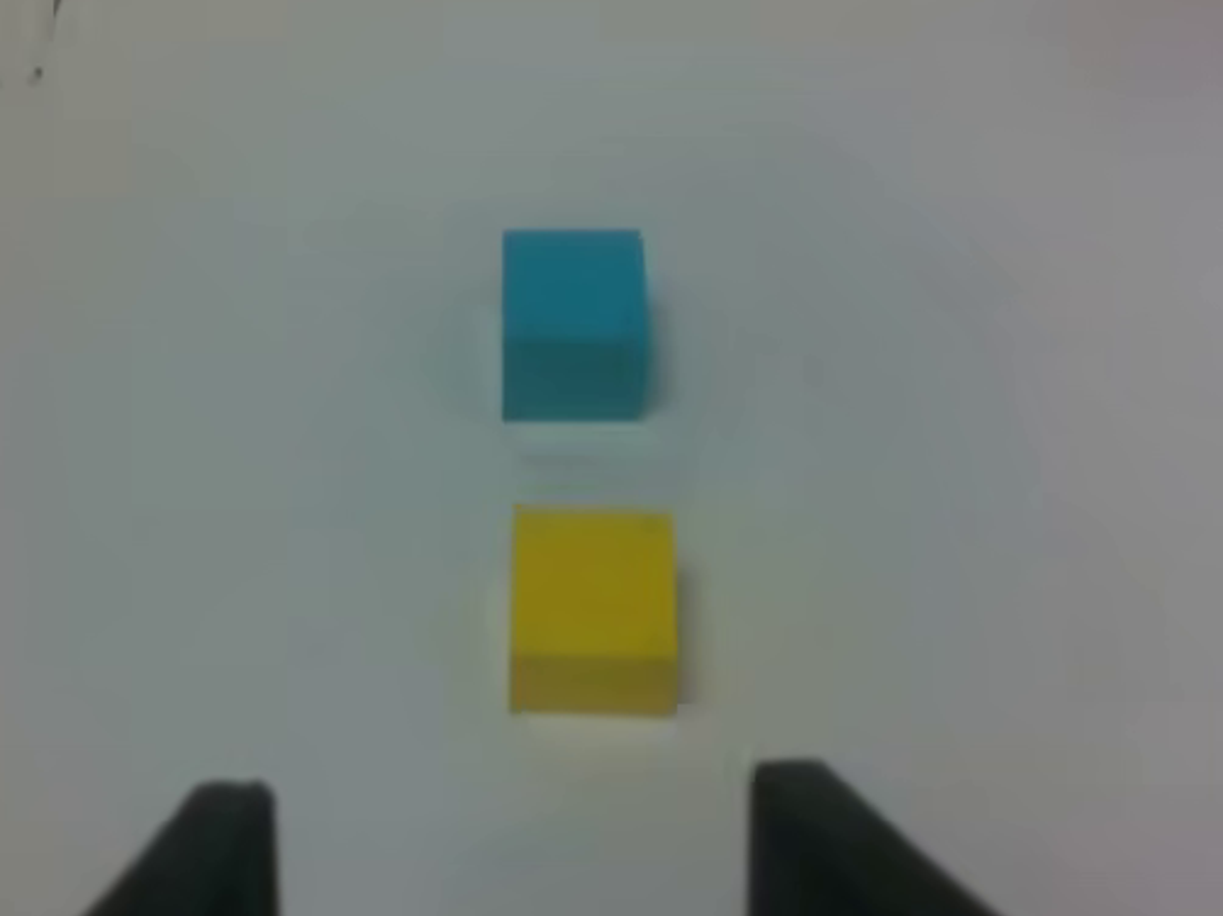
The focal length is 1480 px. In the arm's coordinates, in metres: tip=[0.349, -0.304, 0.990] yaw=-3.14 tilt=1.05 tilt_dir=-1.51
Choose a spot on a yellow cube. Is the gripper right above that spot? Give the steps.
Yellow cube: at (593, 641)
Where the gripper would land: below the picture
Error right in the picture: about 0.020 m
Error up in the picture: about 0.128 m
Picture right, in the arm's axes = (cos(yaw), sin(yaw)) = (cos(-3.14), sin(-3.14)) = (-1.000, -0.002)
Picture up, in the arm's axes = (-sin(yaw), cos(yaw)) = (0.002, -1.000)
Move = error right * picture right + error up * picture up = 0.020 * (-1.000, -0.002) + 0.128 * (0.002, -1.000) = (-0.020, -0.128) m
Target = tip + move = (0.349, -0.304) + (-0.020, -0.128) = (0.329, -0.432) m
Length of the move = sqrt((-0.020)^2 + (-0.128)^2) = 0.130 m
Lined up (within 0.02 m)? 0.130 >= 0.02, so no
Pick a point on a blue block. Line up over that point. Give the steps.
Blue block: at (576, 300)
Where the gripper would land: below the picture
Error right in the picture: about 0.022 m
Error up in the picture: about 0.228 m
Picture right, in the arm's axes = (cos(yaw), sin(yaw)) = (cos(-3.14), sin(-3.14)) = (-1.000, -0.002)
Picture up, in the arm's axes = (-sin(yaw), cos(yaw)) = (0.002, -1.000)
Move = error right * picture right + error up * picture up = 0.022 * (-1.000, -0.002) + 0.228 * (0.002, -1.000) = (-0.022, -0.228) m
Target = tip + move = (0.349, -0.304) + (-0.022, -0.228) = (0.327, -0.532) m
Length of the move = sqrt((-0.022)^2 + (-0.228)^2) = 0.229 m
Lined up before moving (within 0.02 m)? 0.229 >= 0.02, so no
